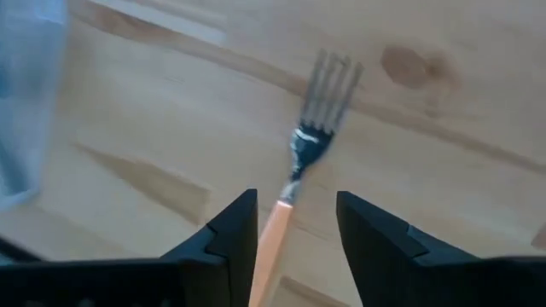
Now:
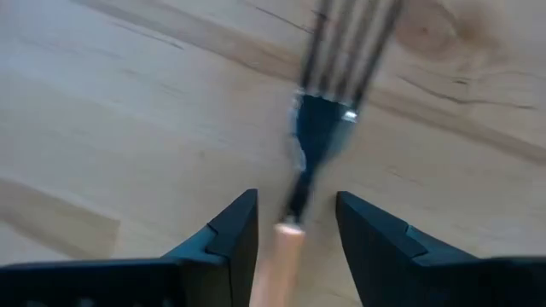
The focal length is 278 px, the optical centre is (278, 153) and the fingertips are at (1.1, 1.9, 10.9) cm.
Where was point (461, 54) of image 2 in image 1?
[430, 84]
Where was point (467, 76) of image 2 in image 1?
[435, 99]
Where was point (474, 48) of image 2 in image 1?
[439, 81]
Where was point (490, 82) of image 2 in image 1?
[451, 103]
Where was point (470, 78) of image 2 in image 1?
[437, 100]
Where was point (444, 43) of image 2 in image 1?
[419, 78]
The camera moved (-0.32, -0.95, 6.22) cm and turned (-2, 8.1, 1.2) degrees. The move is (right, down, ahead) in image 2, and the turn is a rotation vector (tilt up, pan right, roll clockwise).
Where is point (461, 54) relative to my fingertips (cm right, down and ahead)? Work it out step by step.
Match in image 1: (430, 84)
Lens distortion: small
Without the rotation = (430, 84) rotated by (2, -8.1, -1.2) degrees = (382, 76)
Parallax in x = 382 - 461 = -79 px
Pixels from centre = 382 - 278 = 104 px
Depth = (focal length * move right - pixels from centre * move ahead) / parallax = (278 * (-0.32) - 104 * 6.22) / (-79) = (-88.96 - 646.88) / (-79) = -735.84 / (-79) = 9.3 cm
Right of the camera = (x - centre x) * depth / focal length = (461 - 278) * 9.3 / 278 = 6.1 cm
Down from the camera = (y - centre y) * depth / focal length = (54 - 153) * 9.3 / 278 = -3.3 cm
From the fingertips = (right, down, depth) - fingertips = (6.1, -3.3, 9.3) - (1.1, 1.9, 10.9) = (5.0, -5.2, -1.6) cm
Between the fingers? no
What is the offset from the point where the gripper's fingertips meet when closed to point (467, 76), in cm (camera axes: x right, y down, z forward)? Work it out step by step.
Match in image 1: (435, 99)
Lens distortion: small
Without the rotation = (435, 99) rotated by (2, -8.1, -1.2) degrees = (386, 90)
Parallax in x = 386 - 467 = -81 px
Pixels from centre = 386 - 278 = 108 px
Depth = (focal length * move right - pixels from centre * move ahead) / parallax = (278 * (-0.32) - 108 * 6.22) / (-81) = (-88.96 - 671.76) / (-81) = -760.72 / (-81) = 9.4 cm
Right of the camera = (x - centre x) * depth / focal length = (467 - 278) * 9.4 / 278 = 6.4 cm
Down from the camera = (y - centre y) * depth / focal length = (76 - 153) * 9.4 / 278 = -2.6 cm
From the fingertips = (right, down, depth) - fingertips = (6.4, -2.6, 9.4) - (1.1, 1.9, 10.9) = (5.3, -4.5, -1.5) cm
Between the fingers? no
